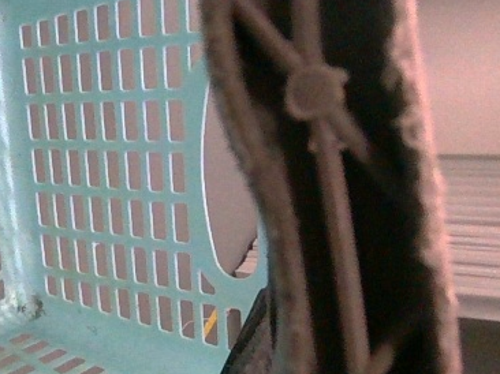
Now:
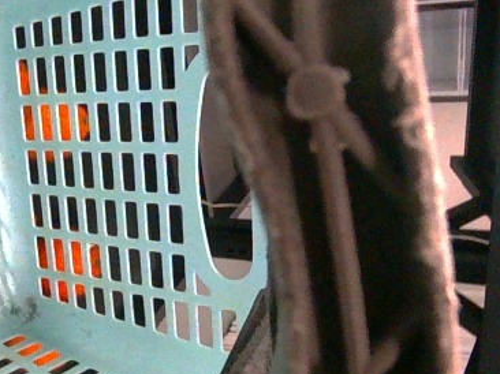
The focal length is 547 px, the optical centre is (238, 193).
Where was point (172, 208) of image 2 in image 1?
[178, 206]
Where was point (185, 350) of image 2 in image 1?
[190, 348]
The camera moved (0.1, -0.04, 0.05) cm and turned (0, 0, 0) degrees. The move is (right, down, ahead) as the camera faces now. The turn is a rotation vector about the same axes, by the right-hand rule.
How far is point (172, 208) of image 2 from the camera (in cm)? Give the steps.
In image 1: (178, 206)
Lens distortion: small
Without the rotation = (178, 206) rotated by (0, 0, 0) degrees = (178, 206)
Parallax in x = 178 - 172 = 6 px, too small to triangulate
Estimated depth ≈ 29.3 cm
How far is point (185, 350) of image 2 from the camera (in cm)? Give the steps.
In image 1: (190, 348)
Lens distortion: small
Without the rotation = (190, 348) rotated by (0, 0, 0) degrees = (190, 348)
Parallax in x = 190 - 185 = 5 px, too small to triangulate
Estimated depth ≈ 30.6 cm
